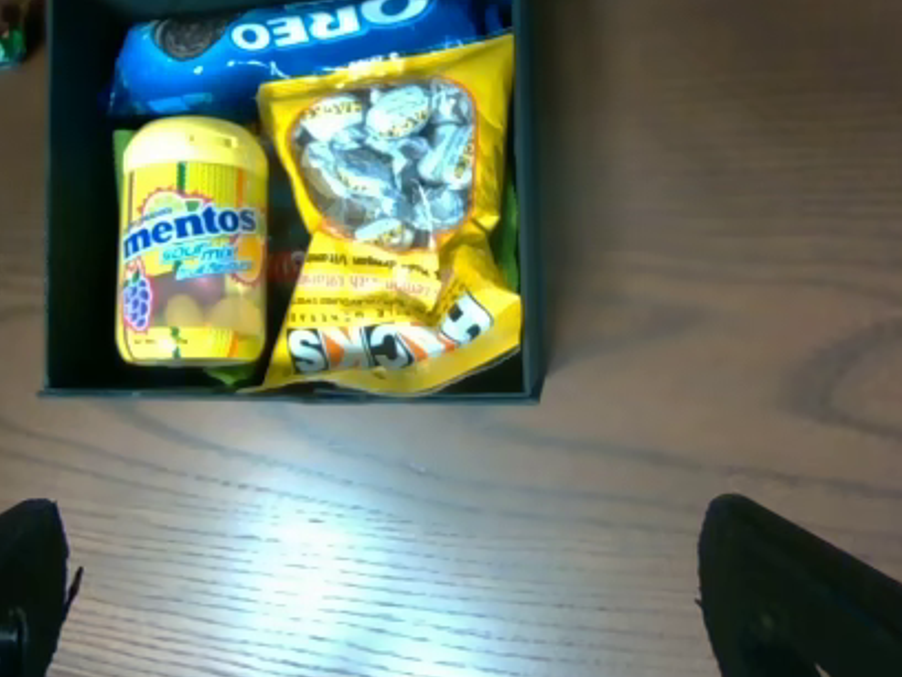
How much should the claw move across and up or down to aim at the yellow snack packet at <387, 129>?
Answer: right by 0.4cm, up by 1.3cm
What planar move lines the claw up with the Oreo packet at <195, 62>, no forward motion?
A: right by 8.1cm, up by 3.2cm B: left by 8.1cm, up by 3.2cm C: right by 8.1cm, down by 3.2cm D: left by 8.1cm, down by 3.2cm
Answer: B: left by 8.1cm, up by 3.2cm
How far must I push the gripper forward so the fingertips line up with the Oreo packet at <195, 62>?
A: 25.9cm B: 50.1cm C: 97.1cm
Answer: A: 25.9cm
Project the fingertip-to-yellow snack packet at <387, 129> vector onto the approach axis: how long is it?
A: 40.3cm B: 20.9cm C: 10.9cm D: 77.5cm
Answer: B: 20.9cm
